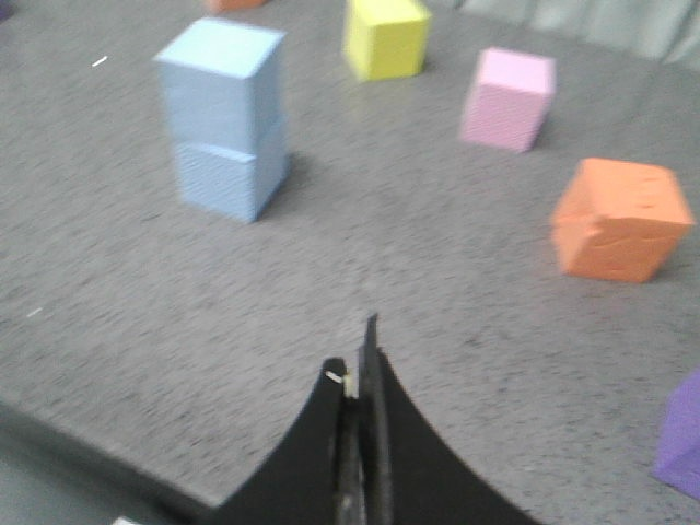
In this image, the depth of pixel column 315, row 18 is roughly 64.4 cm.
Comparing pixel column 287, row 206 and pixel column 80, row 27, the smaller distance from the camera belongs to pixel column 287, row 206.
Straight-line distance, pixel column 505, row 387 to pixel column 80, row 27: 56.1 cm.
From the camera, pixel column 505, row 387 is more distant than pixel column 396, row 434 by 24.7 cm.
